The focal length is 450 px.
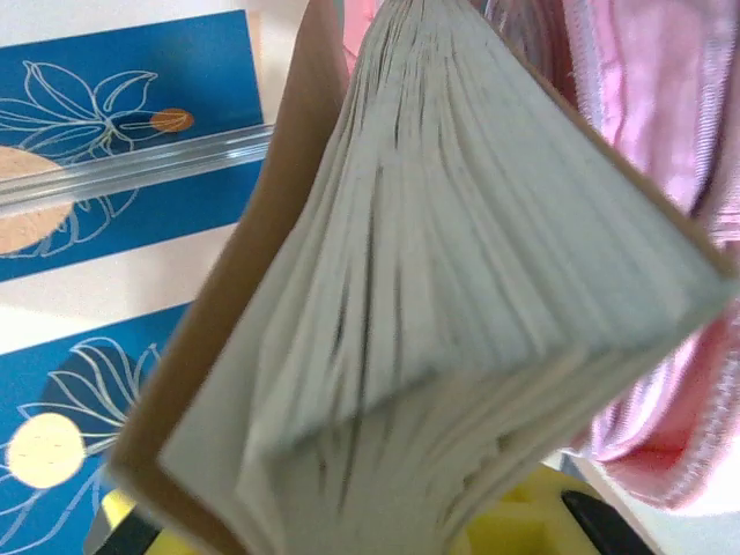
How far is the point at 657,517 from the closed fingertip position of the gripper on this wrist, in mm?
254

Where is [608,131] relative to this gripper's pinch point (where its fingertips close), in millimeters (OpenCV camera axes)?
(66, -74, 31)

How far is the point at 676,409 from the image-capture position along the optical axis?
15.0 centimetres

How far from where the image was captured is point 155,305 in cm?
70.5

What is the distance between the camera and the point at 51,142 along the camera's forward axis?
2.080ft

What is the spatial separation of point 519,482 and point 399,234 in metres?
0.04

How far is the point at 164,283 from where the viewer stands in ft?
2.34

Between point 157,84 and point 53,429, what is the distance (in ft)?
1.65

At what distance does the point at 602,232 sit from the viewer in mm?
56

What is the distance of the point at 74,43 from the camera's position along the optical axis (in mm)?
485

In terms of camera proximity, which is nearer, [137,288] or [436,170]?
[436,170]

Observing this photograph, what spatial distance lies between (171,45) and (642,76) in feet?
1.82

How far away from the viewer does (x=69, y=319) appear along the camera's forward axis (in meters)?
0.68

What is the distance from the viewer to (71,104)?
572 millimetres

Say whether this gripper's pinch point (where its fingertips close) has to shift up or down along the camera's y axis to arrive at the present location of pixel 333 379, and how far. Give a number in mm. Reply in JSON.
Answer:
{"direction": "up", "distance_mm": 22}

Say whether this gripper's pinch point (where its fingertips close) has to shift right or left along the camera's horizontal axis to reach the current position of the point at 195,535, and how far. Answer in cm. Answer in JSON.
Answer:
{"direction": "left", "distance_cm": 2.2}

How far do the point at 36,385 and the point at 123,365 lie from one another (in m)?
0.12

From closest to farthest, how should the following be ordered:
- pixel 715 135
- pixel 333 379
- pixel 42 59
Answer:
pixel 333 379
pixel 715 135
pixel 42 59

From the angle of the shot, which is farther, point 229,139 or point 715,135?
point 229,139

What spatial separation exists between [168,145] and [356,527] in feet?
2.54

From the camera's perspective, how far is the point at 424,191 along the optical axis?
0.06m

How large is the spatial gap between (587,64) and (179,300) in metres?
0.70

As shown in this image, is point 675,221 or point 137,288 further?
point 137,288

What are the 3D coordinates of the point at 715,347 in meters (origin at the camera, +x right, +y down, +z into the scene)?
(0.099, 0.020, 0.127)

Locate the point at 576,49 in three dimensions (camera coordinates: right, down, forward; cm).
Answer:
(5.7, -6.2, 12.2)

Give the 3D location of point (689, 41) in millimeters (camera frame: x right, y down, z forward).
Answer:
(77, -56, 107)

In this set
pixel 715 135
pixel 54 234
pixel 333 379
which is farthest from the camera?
pixel 54 234
